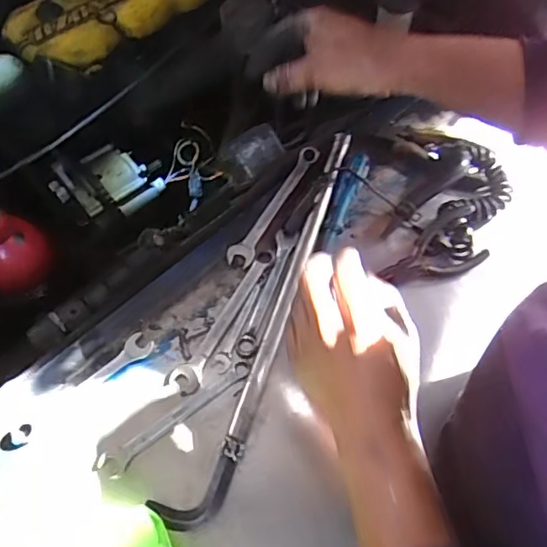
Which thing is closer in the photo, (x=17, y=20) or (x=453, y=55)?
(x=453, y=55)

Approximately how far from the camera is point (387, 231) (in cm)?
58.2

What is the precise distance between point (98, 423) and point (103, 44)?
61.4cm

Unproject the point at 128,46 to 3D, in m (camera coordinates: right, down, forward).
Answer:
(-0.235, -0.369, 0.858)

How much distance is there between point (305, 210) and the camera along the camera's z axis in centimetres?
58.0

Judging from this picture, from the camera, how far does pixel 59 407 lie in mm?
504

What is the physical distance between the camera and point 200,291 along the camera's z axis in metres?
0.556

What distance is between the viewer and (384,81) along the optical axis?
45.8cm

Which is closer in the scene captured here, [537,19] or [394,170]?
[394,170]

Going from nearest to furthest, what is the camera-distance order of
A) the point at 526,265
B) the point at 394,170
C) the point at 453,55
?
the point at 453,55
the point at 526,265
the point at 394,170

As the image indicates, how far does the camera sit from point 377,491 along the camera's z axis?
0.357m

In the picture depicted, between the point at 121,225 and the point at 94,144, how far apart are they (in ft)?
0.466

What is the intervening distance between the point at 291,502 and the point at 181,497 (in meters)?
0.095

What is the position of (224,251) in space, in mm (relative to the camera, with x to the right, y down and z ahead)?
(-52, -23, 569)

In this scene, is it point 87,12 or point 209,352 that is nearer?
point 209,352

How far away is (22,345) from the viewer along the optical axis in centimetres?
74.9

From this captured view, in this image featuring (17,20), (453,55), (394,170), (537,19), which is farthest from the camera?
(17,20)

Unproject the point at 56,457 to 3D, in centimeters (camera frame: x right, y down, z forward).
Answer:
(-19.3, 16.4, 48.6)

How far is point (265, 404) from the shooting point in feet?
1.658

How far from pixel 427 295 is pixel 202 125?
0.530 meters

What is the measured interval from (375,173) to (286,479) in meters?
0.347

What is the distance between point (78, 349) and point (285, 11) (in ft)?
1.834

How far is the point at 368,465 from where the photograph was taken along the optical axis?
36.7 centimetres
